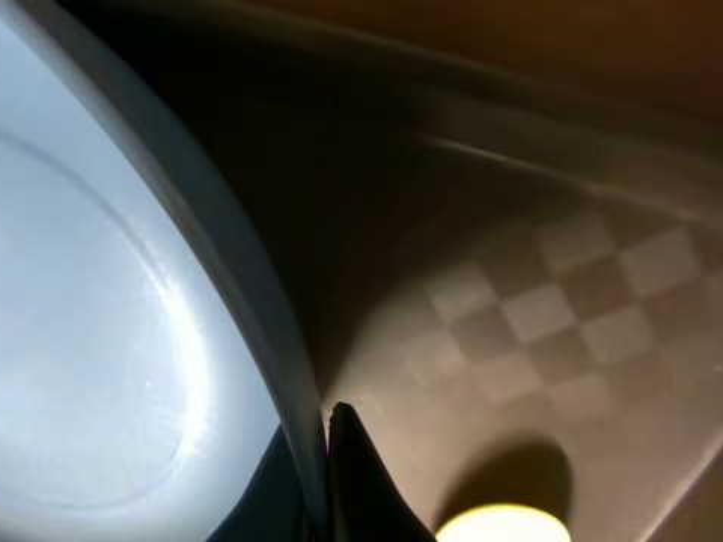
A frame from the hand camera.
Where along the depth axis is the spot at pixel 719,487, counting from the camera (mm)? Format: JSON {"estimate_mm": 120}
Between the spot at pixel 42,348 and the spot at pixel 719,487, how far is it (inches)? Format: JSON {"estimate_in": 6.6}
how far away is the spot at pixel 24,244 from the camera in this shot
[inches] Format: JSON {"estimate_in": 4.4}
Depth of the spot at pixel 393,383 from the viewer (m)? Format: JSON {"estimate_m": 0.121}
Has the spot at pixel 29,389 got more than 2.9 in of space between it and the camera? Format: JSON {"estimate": true}
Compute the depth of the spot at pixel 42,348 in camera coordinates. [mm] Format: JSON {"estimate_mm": 122}
